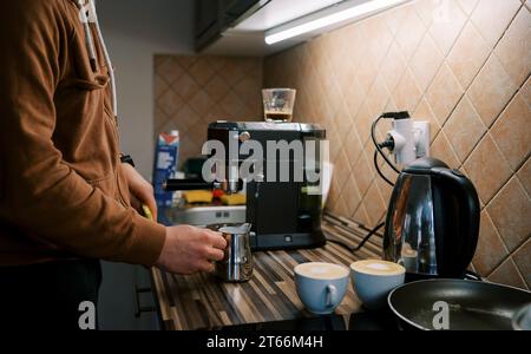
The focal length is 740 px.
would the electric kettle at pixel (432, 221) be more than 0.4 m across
no
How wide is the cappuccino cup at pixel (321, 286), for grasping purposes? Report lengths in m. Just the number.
0.09
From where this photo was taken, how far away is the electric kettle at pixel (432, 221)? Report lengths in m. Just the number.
1.40
